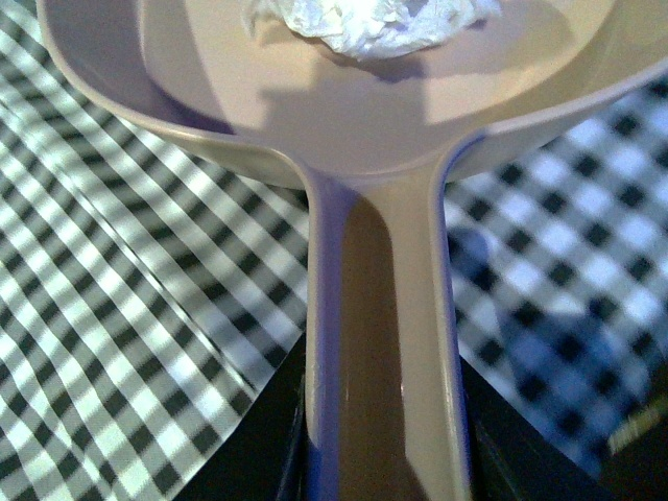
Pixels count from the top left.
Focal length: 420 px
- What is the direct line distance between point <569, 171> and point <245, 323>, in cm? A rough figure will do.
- about 15 centimetres
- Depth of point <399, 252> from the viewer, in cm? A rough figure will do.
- about 9 centimetres
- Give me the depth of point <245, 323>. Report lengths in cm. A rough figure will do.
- about 18 centimetres
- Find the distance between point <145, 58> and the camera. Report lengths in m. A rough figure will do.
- about 0.17 metres
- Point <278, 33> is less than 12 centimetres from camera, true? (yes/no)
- no
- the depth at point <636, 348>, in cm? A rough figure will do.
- about 16 centimetres
